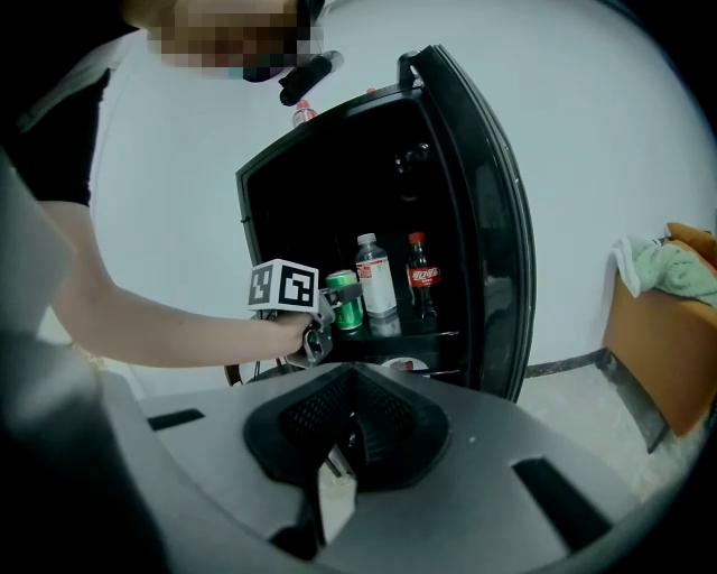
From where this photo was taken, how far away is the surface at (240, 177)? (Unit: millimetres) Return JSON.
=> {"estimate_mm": 258}
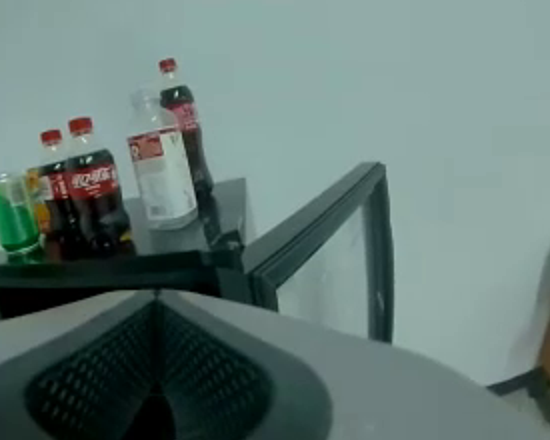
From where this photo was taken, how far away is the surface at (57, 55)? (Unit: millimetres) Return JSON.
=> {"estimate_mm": 678}
